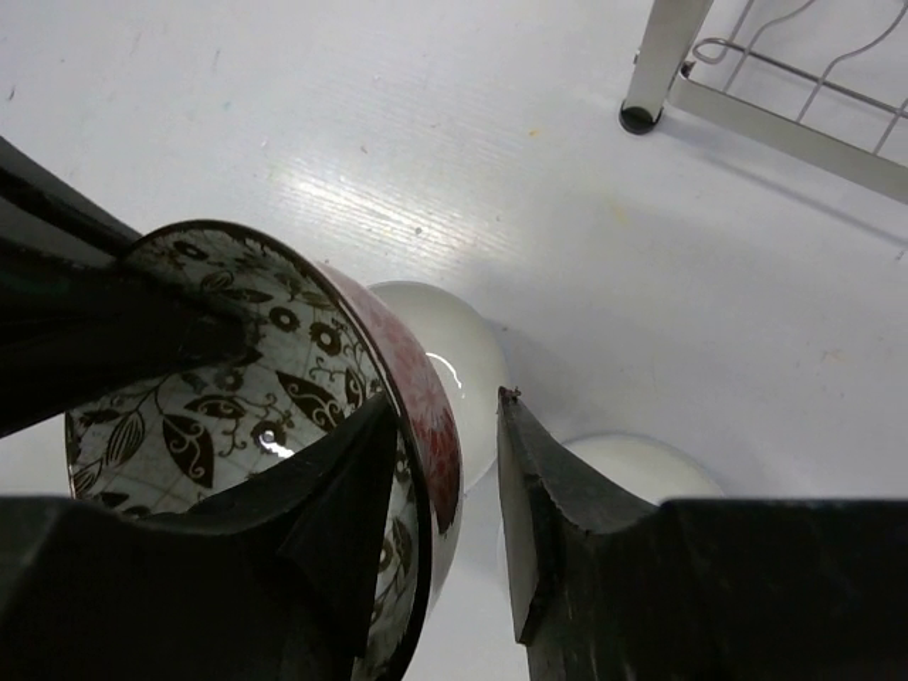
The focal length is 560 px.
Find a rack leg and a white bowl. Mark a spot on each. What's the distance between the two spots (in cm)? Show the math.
Rack leg: at (676, 24), depth ≈ 22.6 cm
White bowl: at (420, 311), depth ≈ 32.1 cm
Offset in the image plane ≈ 15.9 cm
Depth offset = 32.1 − 22.6 = 9.5 cm
Distance = √(offset in the image plane² + depth offset²) = √(15.9² + 9.5²) = 18.5 cm
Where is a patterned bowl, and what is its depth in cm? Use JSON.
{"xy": [172, 440], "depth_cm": 16.3}
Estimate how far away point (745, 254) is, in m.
0.316
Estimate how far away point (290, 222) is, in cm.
36.5
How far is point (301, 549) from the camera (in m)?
0.069
